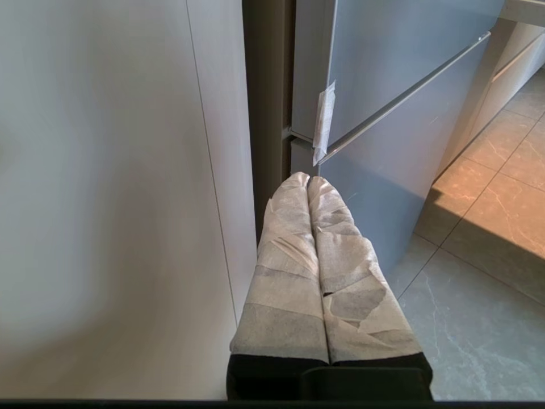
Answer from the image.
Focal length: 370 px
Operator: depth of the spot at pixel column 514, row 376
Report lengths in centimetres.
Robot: I'd estimate 104.5 centimetres.
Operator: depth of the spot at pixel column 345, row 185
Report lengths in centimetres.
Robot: I'd estimate 56.6 centimetres.
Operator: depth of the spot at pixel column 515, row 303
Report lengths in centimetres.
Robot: I'd estimate 120.7 centimetres.
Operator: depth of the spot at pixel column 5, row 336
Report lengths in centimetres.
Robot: I'd estimate 34.0 centimetres.
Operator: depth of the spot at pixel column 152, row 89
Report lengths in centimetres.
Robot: I'd estimate 33.1 centimetres.
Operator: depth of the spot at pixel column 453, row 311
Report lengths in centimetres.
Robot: I'd estimate 118.6 centimetres.
